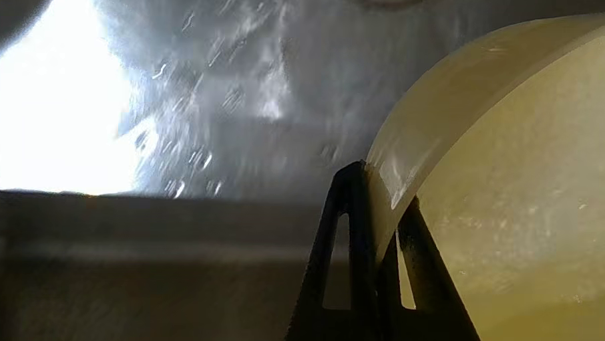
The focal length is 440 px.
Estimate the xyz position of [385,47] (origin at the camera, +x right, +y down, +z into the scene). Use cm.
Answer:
(6.2, -9.1, 32.6)

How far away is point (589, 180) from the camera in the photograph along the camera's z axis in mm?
151

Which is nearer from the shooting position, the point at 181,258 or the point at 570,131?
the point at 570,131

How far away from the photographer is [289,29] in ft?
0.992

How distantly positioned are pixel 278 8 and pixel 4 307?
24.9 cm

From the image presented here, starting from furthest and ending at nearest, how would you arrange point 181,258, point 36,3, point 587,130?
point 181,258 → point 36,3 → point 587,130

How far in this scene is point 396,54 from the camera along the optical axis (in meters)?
0.331

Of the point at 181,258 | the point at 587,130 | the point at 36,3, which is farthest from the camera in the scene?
the point at 181,258

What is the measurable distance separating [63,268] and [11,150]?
0.272 feet

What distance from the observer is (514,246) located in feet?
0.528

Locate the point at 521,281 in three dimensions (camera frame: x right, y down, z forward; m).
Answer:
(0.083, 0.042, 0.159)

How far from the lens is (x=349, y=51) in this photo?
1.050 feet

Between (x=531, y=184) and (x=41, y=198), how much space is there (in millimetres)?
299

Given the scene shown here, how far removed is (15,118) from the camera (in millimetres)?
280

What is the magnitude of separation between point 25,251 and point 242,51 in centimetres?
20.0

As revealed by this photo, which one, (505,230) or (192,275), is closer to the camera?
(505,230)

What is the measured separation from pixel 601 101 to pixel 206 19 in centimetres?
22.8

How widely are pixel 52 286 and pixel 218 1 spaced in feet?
0.691

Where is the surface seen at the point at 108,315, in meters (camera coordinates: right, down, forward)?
(-0.121, 0.091, 0.274)

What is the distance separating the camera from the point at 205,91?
0.305 m

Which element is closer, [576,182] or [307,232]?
[576,182]

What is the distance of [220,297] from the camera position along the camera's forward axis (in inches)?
12.17

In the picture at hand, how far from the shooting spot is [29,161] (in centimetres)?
29.3
